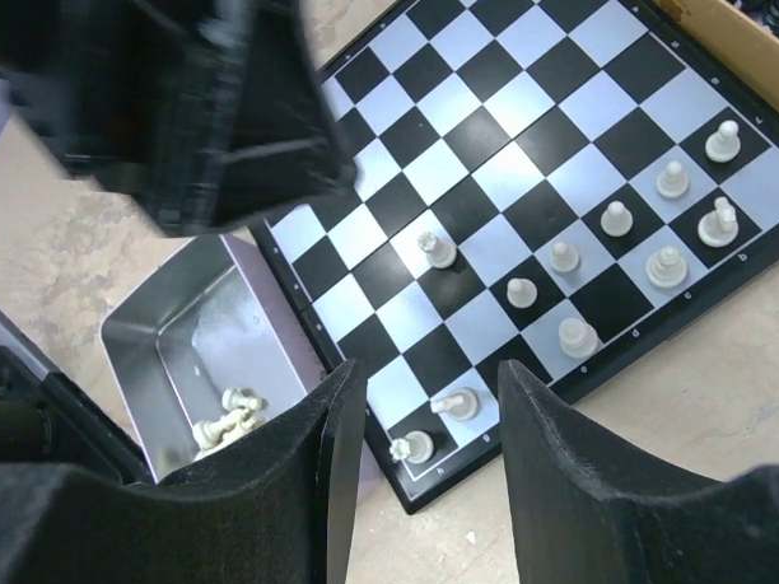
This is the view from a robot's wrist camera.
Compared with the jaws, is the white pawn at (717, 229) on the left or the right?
Right

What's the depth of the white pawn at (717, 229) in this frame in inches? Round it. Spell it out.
Ten inches

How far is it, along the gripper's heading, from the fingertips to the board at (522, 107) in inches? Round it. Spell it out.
Nine inches

